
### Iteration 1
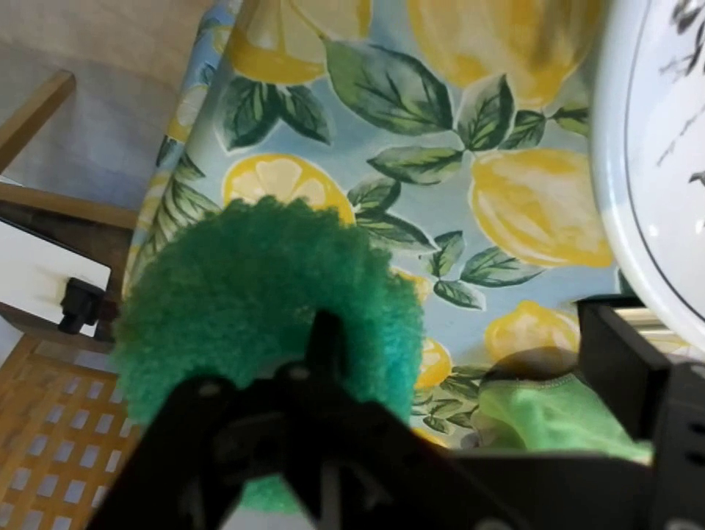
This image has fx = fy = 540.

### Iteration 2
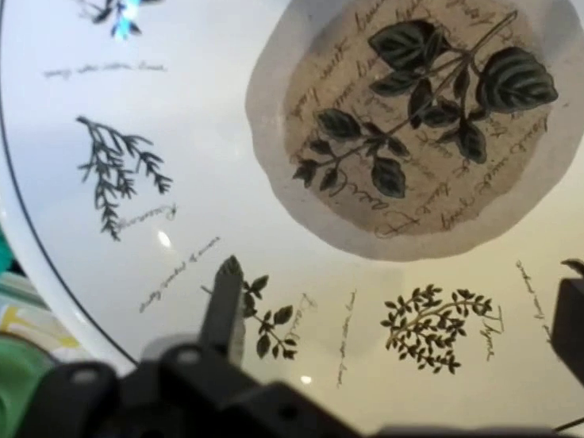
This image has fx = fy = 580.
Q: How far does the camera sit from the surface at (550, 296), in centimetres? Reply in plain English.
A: From where the picture was taken, the surface at (550, 296) is about 28.8 centimeters away.
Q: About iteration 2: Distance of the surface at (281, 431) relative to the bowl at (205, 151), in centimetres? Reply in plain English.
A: distance from the bowl at (205, 151) to the surface at (281, 431) is roughly 19.9 centimeters
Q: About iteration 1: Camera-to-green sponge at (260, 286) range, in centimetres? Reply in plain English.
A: The depth at the green sponge at (260, 286) is 15.8 centimeters.
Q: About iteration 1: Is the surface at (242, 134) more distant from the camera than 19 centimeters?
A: Yes.
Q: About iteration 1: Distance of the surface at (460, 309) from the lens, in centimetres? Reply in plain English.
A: The surface at (460, 309) appears at a camera distance of 33.2 centimeters.
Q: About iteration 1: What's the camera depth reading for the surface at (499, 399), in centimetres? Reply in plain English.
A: The depth at the surface at (499, 399) is 36.8 centimeters.
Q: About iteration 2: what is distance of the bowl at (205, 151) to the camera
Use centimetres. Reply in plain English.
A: Along the camera's viewing axis, the bowl at (205, 151) is 27.1 centimeters out.
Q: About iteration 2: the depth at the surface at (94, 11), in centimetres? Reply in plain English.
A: Relative to the camera, the surface at (94, 11) sits at a depth of 22.5 centimeters.
